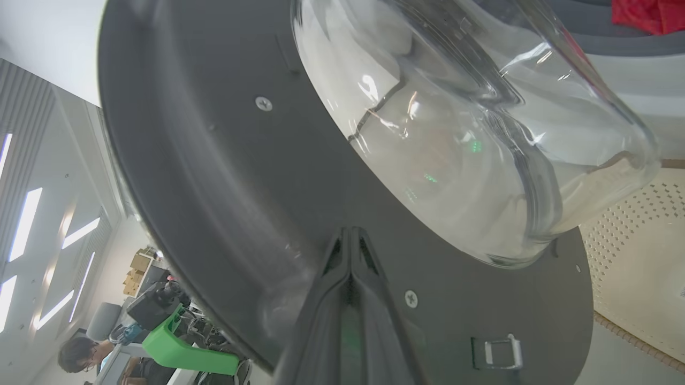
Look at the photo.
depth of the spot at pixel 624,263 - 0.458 metres
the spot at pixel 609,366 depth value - 0.408 metres
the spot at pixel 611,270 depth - 0.473 metres
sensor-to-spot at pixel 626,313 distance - 0.422 metres
